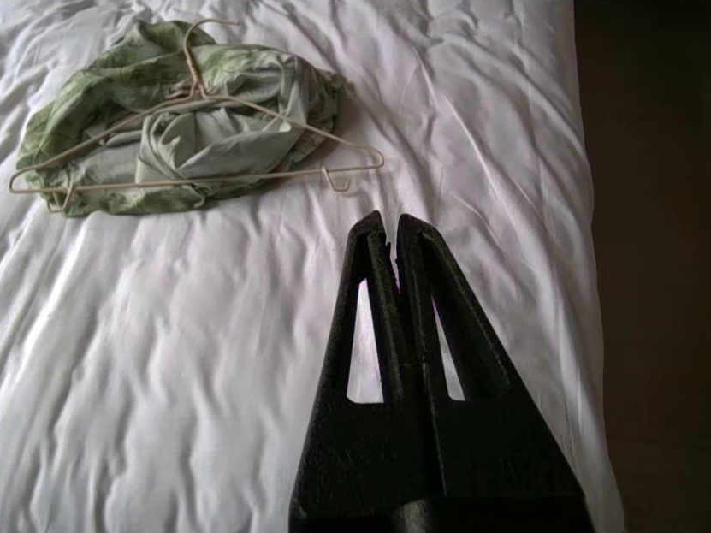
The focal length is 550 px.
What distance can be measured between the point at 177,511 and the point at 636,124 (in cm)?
154.9

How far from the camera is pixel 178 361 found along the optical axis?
530mm

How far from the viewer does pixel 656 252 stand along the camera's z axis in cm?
133.9

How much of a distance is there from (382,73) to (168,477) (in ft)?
1.758

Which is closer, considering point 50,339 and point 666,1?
point 50,339

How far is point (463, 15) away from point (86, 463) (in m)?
0.724

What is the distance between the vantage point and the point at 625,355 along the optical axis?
3.987 ft

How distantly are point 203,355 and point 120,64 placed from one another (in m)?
0.357

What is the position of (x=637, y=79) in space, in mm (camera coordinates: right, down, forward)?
(839, -555, 1623)

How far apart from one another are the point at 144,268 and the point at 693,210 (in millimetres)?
1368

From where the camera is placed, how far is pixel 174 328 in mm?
546

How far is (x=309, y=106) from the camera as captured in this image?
0.632 m

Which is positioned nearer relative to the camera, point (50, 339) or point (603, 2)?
point (50, 339)

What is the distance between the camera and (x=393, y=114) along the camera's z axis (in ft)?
2.245

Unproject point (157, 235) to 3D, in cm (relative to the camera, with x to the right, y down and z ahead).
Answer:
(-21.5, -3.4, 59.7)

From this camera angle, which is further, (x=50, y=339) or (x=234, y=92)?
(x=234, y=92)

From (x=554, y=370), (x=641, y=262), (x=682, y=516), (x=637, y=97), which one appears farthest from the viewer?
(x=637, y=97)

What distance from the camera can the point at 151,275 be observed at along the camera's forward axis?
0.574 metres

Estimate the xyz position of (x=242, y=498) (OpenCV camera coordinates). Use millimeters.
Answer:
(-97, 198, 476)

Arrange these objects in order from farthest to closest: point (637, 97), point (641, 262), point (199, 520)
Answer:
point (637, 97)
point (641, 262)
point (199, 520)

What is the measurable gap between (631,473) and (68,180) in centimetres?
111.5

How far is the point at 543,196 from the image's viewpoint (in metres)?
0.633

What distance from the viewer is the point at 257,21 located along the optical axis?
2.507 feet
